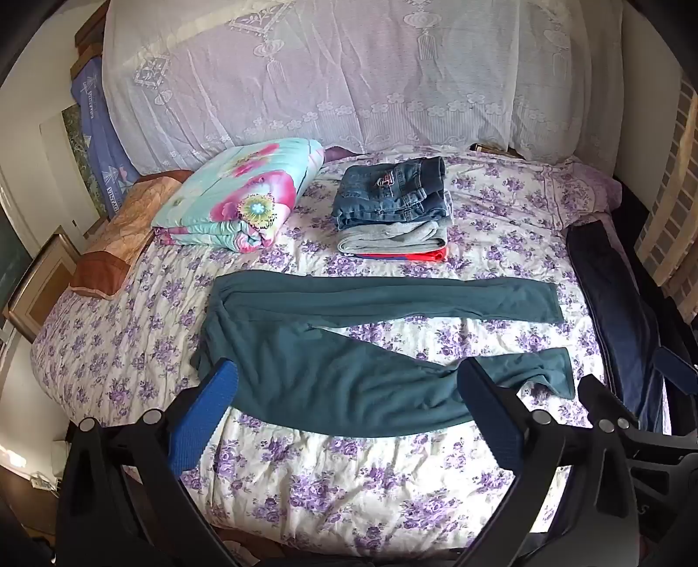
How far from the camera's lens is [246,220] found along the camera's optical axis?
53.8 centimetres

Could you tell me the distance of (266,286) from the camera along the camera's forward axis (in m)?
0.513

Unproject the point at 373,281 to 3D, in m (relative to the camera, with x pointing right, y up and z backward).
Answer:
(0.051, 0.013, -0.507)

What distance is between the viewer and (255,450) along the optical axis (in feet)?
1.049

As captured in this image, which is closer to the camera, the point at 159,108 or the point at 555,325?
the point at 555,325

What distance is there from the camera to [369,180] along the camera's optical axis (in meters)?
0.522

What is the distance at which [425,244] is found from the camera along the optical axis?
1.714 feet

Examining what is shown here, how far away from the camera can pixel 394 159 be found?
2.252ft

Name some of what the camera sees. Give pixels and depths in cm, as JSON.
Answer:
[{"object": "bed", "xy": [357, 480], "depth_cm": 28.3}]

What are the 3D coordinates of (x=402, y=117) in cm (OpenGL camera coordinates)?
(15.6, 48.1, -63.5)

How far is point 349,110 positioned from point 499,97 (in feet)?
1.416

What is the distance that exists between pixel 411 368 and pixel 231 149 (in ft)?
2.889

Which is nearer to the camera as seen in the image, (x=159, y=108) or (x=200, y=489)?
(x=200, y=489)

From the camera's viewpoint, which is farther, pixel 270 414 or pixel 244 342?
pixel 244 342

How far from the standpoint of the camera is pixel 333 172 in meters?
0.769

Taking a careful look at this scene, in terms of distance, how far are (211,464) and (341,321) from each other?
321 millimetres

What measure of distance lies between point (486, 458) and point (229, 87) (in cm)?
108.0

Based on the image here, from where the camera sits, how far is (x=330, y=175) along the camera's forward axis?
30.11 inches
